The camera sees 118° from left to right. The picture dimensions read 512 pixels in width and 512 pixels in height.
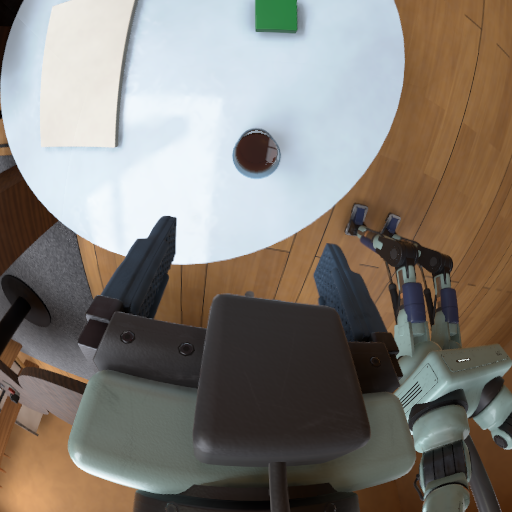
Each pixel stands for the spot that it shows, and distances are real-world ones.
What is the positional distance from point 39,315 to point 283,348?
94.99 inches

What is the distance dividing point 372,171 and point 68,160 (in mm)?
1083

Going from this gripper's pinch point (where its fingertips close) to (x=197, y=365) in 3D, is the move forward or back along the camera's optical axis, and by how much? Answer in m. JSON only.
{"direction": "back", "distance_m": 0.097}

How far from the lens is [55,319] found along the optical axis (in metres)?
1.55

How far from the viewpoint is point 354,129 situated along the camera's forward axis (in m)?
0.41

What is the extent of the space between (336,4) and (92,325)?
54.8cm

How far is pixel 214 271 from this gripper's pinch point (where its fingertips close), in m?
1.12

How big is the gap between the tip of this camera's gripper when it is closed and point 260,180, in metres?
0.34

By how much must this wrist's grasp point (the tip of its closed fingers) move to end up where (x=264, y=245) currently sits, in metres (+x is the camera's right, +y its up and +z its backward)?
(0.023, 0.018, -0.398)

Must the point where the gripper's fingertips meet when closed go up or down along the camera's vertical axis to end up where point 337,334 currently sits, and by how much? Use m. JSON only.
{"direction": "down", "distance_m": 0.023}

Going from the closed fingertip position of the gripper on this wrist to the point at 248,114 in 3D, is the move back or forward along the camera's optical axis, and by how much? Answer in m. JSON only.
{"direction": "forward", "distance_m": 0.238}

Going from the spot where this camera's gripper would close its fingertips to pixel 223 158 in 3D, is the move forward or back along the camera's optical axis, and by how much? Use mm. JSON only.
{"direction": "forward", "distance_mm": 286}

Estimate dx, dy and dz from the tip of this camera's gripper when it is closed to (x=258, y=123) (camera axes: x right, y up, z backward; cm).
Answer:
(0.9, 23.5, -24.8)

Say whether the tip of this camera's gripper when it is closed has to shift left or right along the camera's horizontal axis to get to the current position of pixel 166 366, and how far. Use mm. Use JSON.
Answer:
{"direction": "left", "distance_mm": 20}

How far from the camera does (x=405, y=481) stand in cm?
287.1

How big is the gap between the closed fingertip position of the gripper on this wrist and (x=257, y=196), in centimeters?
35.1

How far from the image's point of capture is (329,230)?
1125 mm

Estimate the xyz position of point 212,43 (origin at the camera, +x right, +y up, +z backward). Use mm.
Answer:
(-76, 369, -316)

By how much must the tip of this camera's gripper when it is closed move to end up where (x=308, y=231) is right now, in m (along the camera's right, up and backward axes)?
(0.247, 0.108, -0.971)

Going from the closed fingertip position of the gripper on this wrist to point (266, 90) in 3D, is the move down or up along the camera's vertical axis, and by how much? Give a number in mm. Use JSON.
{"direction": "up", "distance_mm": 286}
